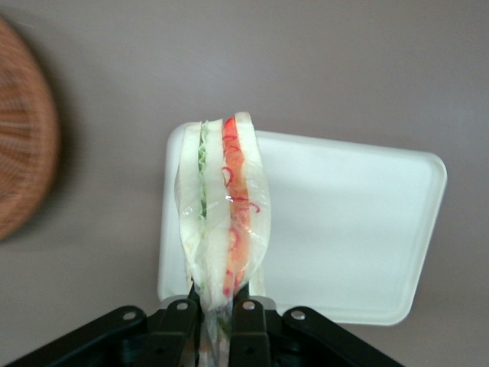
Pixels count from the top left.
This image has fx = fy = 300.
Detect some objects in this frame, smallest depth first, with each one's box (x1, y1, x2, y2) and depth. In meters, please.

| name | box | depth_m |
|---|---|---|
| brown wicker basket | [0, 18, 59, 240] | 0.345 |
| white tray | [158, 125, 446, 325] | 0.414 |

